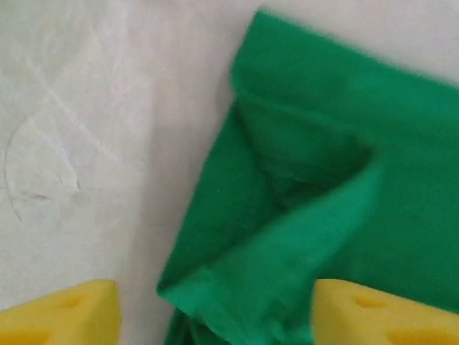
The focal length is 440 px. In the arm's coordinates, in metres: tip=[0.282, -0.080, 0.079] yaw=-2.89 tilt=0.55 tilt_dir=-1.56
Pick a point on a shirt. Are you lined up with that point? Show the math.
Shirt: at (365, 203)
Spot straight below the gripper: (191, 253)
Offset right in the picture ≈ 0.058 m
Offset up in the picture ≈ 0.016 m
Picture right, in the arm's axes = (cos(yaw), sin(yaw)) = (cos(-2.89), sin(-2.89)) = (-0.969, -0.249)
Picture up, in the arm's axes = (-sin(yaw), cos(yaw)) = (0.249, -0.969)
Move = offset right * picture right + offset up * picture up = 0.058 * (-0.969, -0.249) + 0.016 * (0.249, -0.969) = (-0.052, -0.030) m
Target = tip + move = (0.282, -0.080) + (-0.052, -0.030) = (0.230, -0.110) m
Distance to move = sqrt((-0.052)^2 + (-0.030)^2) = 0.060 m
Lined up (within 0.02 m)? 0.060 >= 0.02, so no
